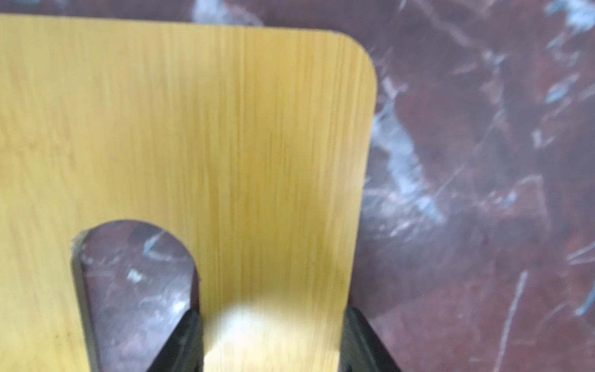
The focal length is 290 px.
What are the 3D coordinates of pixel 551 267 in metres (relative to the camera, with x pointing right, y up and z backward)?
(0.080, -0.023, -0.102)

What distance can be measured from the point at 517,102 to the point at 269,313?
0.292 feet

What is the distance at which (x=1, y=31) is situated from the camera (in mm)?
60

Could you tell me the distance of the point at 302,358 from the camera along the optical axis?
0.101 m

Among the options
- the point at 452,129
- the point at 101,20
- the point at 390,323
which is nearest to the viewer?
the point at 101,20

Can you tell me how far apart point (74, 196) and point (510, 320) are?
0.462ft

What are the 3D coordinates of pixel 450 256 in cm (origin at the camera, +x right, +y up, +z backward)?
(4.7, -2.0, -9.7)

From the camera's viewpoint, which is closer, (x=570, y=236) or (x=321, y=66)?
(x=321, y=66)

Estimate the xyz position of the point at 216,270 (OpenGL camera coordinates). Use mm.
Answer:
(-24, -23, -87)

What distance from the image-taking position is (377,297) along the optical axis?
101mm

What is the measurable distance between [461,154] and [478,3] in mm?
36

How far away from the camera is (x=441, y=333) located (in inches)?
4.28

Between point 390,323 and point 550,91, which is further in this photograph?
point 390,323

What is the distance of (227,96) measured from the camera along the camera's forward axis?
7.0 centimetres

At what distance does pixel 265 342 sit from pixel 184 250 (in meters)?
0.038

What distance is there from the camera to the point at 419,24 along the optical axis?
71 millimetres

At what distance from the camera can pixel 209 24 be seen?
0.064 m

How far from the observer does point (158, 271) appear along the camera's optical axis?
9.0 centimetres

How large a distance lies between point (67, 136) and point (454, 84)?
100mm

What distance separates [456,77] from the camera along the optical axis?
0.077 m

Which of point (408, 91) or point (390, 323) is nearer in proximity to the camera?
point (408, 91)

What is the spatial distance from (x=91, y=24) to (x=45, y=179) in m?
0.039

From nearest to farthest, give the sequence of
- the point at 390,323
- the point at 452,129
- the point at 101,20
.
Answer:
the point at 101,20, the point at 452,129, the point at 390,323
